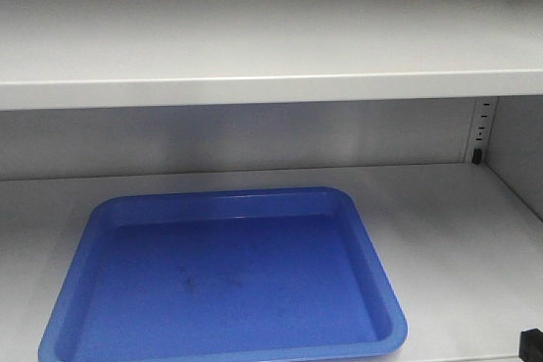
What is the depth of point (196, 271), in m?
0.550
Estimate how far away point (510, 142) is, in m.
0.711
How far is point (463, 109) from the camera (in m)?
0.760
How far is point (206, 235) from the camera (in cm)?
60.7
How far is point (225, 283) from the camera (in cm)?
53.5
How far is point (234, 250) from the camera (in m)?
0.583
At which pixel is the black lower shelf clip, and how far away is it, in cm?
(477, 152), 78.3 cm
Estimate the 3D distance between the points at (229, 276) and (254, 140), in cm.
25.9
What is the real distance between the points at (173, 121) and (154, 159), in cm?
7.2
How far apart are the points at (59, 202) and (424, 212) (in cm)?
51.1
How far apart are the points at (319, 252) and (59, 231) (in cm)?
33.4
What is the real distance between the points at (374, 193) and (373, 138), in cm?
10.2
